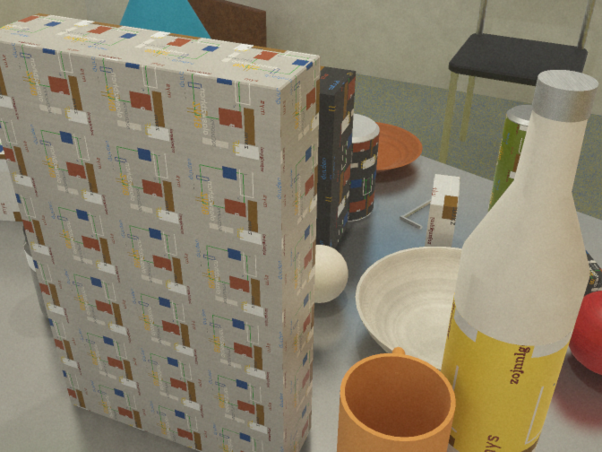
**Question:** Give an estimate of the distance between the box @ x=442, y=211 and the mug @ x=394, y=405. Report lengths in m.
**Answer:** Approximately 0.241 m

**Question:** Out of the box @ x=442, y=211 and the bottle @ x=521, y=282, which one is the farther away?
**Answer:** The box

**Question:** Does the mug @ x=394, y=405 appear closer to the camera than pixel x=468, y=344 in this picture?
**Answer:** No

**Question:** Determine the distance from the bottle @ x=521, y=282 to pixel x=537, y=360. Report lengths in m.
**Answer:** Approximately 0.059 m

**Question:** Next: pixel x=375, y=390 or pixel x=322, y=397, which is closer to the camera?
**Answer:** Pixel x=375, y=390

